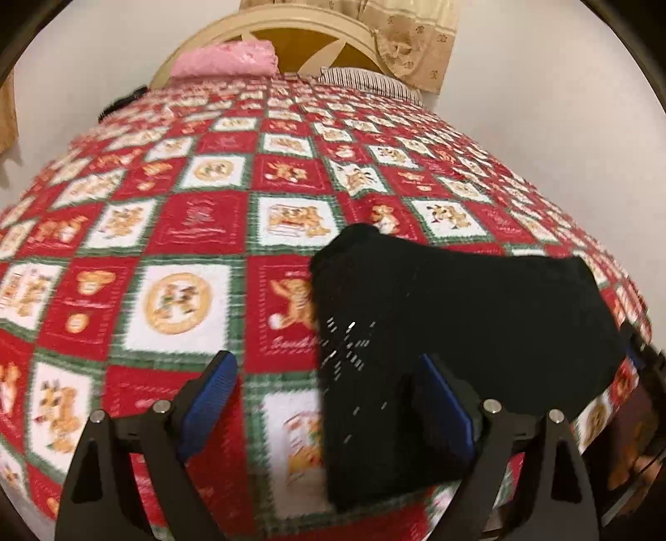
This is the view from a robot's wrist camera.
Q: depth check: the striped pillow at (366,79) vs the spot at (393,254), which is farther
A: The striped pillow at (366,79)
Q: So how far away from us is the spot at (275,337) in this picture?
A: About 15.4 centimetres
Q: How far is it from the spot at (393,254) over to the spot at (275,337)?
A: About 9.2 centimetres
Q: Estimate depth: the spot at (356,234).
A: About 17.0 centimetres
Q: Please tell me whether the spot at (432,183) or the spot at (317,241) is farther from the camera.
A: The spot at (432,183)
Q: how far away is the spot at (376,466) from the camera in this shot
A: About 9.4 centimetres
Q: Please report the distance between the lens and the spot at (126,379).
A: About 11.2 centimetres
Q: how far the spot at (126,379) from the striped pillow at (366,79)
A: About 161.1 centimetres
